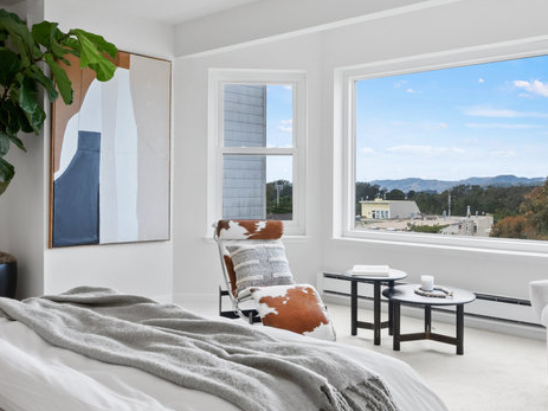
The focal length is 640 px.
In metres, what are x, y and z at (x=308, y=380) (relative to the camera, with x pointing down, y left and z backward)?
(0.40, -0.08, -1.48)

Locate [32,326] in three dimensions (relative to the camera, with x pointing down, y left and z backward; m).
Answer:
(0.37, 0.74, -2.02)

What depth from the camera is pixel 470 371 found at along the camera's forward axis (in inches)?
144

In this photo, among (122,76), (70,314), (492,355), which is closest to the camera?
(70,314)

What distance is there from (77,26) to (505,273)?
3566 mm

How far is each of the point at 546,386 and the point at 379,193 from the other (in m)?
2.43

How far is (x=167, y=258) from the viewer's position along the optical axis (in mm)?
5220

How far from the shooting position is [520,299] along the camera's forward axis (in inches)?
175

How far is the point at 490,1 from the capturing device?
4.58 m

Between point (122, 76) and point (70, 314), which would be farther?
point (122, 76)

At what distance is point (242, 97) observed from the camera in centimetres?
564

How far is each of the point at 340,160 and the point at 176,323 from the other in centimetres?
370

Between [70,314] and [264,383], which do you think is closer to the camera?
[264,383]

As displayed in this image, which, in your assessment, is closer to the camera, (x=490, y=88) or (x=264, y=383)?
(x=264, y=383)

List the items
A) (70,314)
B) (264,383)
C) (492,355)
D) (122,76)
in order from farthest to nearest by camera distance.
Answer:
(122,76), (492,355), (70,314), (264,383)

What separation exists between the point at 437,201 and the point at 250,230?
5.55 feet

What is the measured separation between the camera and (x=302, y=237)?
557 cm

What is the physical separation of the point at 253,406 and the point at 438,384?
236cm

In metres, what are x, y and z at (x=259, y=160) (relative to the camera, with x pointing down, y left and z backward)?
(-0.40, 0.11, -5.67)

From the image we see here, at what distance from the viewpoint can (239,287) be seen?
4220 mm

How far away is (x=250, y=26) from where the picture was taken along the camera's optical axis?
4688 millimetres

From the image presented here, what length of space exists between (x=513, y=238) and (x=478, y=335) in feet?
2.68

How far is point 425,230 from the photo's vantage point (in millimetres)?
5291
